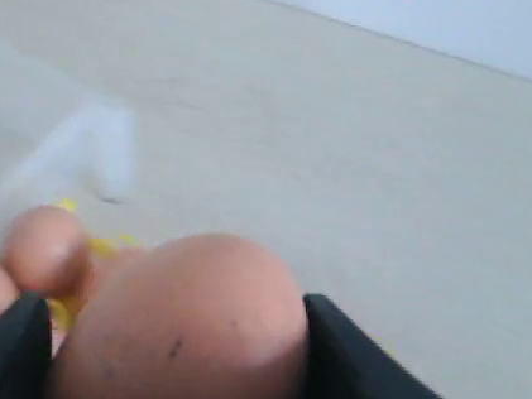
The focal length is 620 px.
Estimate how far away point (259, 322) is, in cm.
9.1
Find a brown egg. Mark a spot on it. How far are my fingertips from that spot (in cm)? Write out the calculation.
Where the fingertips would meet: pixel (174, 337), depth ≈ 12.0 cm
Brown egg: pixel (175, 381), depth ≈ 8.5 cm
Forward = object depth − fingertip depth = 8.5 − 12.0 = -3.5 cm
Right of the fingertips ≈ 0.0 cm
Down from the fingertips ≈ -0.3 cm
Straight-line distance = √(forward² + right² + down²) = √((-3.5)² + 0.0² + (-0.3)²) = 3.5 cm
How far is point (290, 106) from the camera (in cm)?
43.7
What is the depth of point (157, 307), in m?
0.090
